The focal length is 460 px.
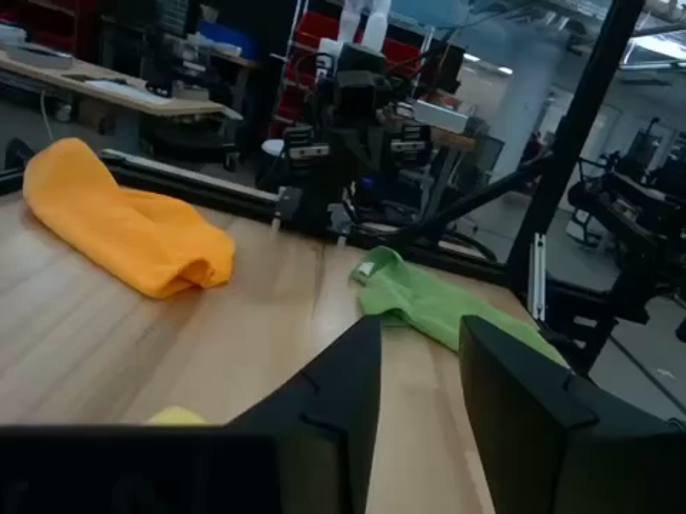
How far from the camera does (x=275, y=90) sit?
430.4 centimetres

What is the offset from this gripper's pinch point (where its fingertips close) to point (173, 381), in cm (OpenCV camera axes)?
(-14.8, 7.5, 25.4)

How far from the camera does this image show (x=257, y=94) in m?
4.307

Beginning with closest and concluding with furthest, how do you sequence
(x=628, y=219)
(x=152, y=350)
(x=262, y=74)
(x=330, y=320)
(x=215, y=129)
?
(x=152, y=350) < (x=330, y=320) < (x=628, y=219) < (x=215, y=129) < (x=262, y=74)

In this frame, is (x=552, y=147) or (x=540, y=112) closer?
(x=552, y=147)

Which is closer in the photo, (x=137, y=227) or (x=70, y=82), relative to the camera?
(x=137, y=227)

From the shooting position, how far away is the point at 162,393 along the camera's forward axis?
13.69 inches

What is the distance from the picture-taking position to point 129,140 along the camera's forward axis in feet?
7.634

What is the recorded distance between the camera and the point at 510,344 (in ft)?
0.276

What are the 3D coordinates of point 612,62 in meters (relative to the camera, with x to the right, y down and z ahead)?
(0.407, -0.295, 0.661)

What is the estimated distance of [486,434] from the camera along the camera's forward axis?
8.5cm

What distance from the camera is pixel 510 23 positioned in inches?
187.10

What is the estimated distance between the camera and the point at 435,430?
38.9 centimetres

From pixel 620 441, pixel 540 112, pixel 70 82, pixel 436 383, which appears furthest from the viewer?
pixel 540 112

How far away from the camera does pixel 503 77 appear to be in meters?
4.887

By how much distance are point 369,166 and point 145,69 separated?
2080mm

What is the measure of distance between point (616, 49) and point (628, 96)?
16.128 feet

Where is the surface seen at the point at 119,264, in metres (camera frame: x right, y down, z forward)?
(-0.224, 0.008, 0.487)

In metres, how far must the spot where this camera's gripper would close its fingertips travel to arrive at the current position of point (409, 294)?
0.485

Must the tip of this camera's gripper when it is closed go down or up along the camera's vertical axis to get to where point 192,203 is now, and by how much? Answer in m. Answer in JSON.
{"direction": "up", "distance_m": 0.104}

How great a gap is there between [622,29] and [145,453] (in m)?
0.823

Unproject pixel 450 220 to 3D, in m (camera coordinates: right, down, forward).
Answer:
(0.179, -0.060, 0.752)

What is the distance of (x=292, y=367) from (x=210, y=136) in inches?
116.69

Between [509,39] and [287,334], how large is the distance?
528.0cm

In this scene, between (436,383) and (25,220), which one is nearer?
(436,383)

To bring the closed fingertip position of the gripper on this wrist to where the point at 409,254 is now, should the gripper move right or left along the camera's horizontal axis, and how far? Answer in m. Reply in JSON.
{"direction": "right", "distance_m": 0.094}

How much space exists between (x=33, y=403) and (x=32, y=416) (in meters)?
0.012
